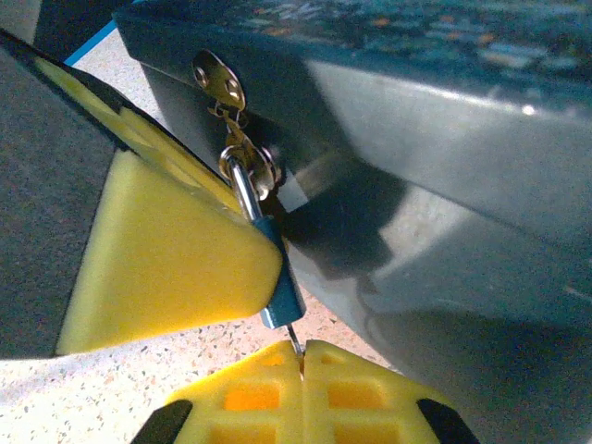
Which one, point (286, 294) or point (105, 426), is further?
point (105, 426)

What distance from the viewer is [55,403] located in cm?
19.7

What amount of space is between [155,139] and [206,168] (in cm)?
1.7

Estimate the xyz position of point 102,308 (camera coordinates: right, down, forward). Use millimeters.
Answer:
(-30, 13, 56)

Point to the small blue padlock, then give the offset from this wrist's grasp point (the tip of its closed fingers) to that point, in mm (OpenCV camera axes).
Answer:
[281,295], offset (-5, -19, -14)

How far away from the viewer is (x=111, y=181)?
5.4 centimetres

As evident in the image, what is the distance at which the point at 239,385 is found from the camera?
7.1cm

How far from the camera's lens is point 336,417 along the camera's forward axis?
0.058 meters

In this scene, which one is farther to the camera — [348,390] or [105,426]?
[105,426]

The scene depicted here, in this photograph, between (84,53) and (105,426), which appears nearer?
(105,426)

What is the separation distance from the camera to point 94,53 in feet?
1.539

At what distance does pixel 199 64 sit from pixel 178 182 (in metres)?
0.034

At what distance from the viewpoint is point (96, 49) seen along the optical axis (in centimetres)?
47.7

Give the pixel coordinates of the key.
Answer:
[294, 339]

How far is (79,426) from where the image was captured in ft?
0.600

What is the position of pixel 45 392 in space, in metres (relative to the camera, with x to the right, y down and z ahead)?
(-0.143, 0.095, 0.204)

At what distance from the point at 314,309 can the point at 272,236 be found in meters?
0.090

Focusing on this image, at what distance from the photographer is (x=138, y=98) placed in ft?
1.144

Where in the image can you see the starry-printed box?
[444,120]

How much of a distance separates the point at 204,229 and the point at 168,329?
0.020 m
